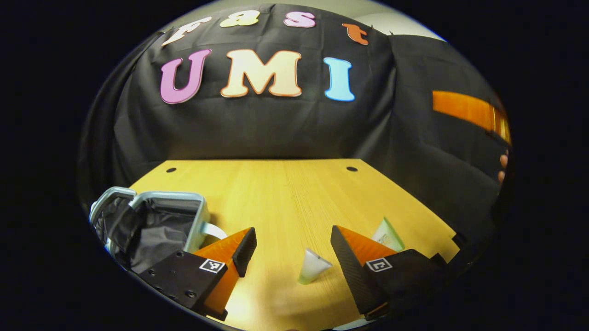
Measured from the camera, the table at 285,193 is 44 cm away.
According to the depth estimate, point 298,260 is 22 cm from the camera.
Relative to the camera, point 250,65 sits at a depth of 44 cm.
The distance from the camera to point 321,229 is 31 cm.
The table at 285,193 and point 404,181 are 66 cm apart.
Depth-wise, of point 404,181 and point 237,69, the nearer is point 237,69.
